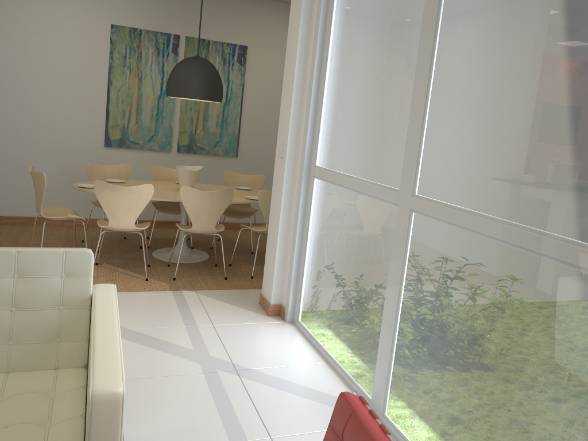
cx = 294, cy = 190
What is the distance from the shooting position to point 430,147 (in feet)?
8.28

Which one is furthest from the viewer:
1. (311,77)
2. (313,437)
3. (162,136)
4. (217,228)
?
(162,136)

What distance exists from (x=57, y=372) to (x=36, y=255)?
0.49 metres

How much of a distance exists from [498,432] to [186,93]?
4113mm

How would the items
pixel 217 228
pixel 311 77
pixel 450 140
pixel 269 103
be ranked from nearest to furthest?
pixel 450 140
pixel 311 77
pixel 217 228
pixel 269 103

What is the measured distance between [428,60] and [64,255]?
1945 millimetres

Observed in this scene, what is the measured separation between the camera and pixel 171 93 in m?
5.19

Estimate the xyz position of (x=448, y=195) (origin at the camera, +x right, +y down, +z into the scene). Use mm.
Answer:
(722, 24, 2372)

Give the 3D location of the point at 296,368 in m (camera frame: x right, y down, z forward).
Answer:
(0.01, 1.16, 3.30)

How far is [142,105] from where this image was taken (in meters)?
6.48

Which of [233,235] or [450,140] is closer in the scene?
[450,140]

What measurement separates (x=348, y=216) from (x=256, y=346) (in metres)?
1.14

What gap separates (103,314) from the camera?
2.01m

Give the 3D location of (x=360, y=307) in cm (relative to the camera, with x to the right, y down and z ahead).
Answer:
(41, 71, 308)

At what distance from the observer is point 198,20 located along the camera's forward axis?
259 inches

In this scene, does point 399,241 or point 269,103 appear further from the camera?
point 269,103

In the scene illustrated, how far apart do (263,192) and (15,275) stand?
300cm

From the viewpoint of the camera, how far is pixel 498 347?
2.04 metres

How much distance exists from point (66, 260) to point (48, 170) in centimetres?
456

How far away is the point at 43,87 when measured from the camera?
608 cm

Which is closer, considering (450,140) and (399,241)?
(450,140)

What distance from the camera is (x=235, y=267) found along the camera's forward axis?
540 centimetres

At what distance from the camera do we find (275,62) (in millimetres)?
7029
